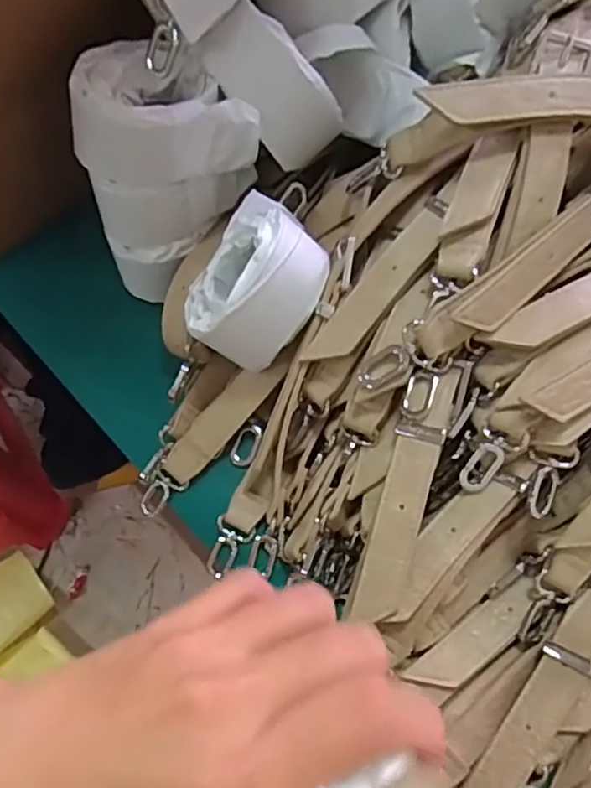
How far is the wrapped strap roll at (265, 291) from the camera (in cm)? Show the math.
Opposite edges: (292, 214), (213, 350)
Real size ≈ 9.4 cm
Size in pixels = √((292 − 213)² + (350 − 214)²) = 157 px
Focal length ≈ 660 px
Depth = focal length × real size ÷ size in pixels = 660 × 9.4 ÷ 157 = 39.5 cm
